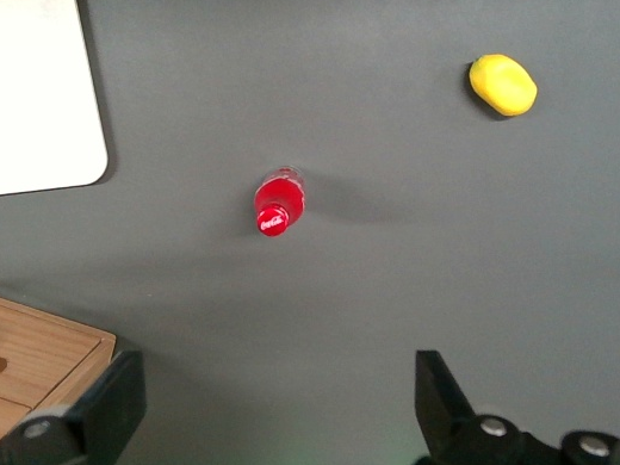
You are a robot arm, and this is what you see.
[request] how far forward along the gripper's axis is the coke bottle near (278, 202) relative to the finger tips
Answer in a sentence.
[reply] Along the gripper's pointing direction, the coke bottle near (278, 202) lies ahead of the fingertips by 30.8 cm.
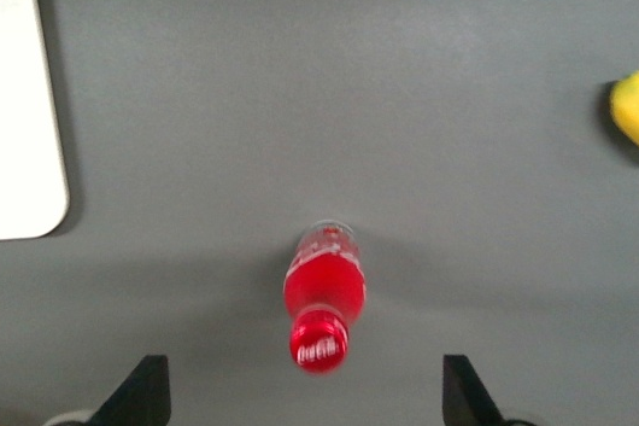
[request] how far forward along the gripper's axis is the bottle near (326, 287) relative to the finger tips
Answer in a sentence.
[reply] Along the gripper's pointing direction, the bottle near (326, 287) lies ahead of the fingertips by 11.2 cm.
